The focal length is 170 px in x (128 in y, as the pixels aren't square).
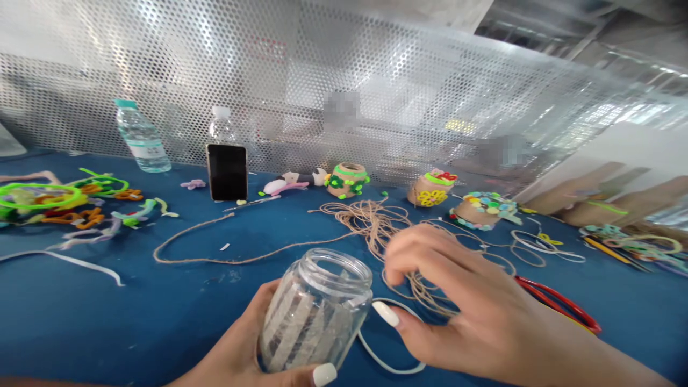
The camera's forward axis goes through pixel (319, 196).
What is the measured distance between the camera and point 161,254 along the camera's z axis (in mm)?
255

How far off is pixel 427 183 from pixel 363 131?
1152 mm

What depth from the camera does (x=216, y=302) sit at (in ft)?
0.686

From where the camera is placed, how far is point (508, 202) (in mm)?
420

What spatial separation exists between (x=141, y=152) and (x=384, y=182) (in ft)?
2.407

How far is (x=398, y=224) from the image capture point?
421mm

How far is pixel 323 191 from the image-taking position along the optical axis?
1.738 ft

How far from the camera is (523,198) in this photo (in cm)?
70.6

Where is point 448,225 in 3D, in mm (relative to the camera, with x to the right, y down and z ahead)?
(346, 102, 459)

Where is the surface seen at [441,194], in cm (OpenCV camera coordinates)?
(35.0, -0.8, 48.8)

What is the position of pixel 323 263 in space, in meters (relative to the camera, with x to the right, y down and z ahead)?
(0.005, 0.106, 0.202)

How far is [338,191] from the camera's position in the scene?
1.570 feet

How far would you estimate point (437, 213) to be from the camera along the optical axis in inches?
20.64

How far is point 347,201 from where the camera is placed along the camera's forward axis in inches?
20.24
